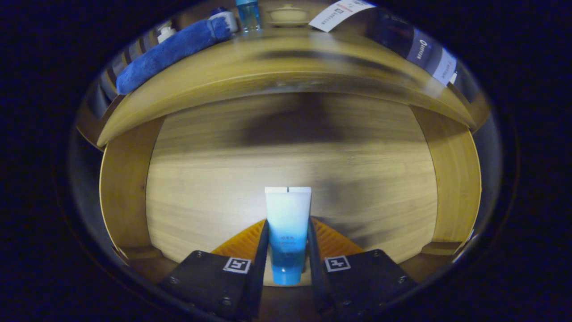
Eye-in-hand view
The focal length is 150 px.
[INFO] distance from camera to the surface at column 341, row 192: 166 mm.
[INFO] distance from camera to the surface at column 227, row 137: 191 mm.
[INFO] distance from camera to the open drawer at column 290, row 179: 172 mm.
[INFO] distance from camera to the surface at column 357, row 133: 188 mm.
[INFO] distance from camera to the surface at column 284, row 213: 120 mm.
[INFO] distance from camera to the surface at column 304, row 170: 175 mm.
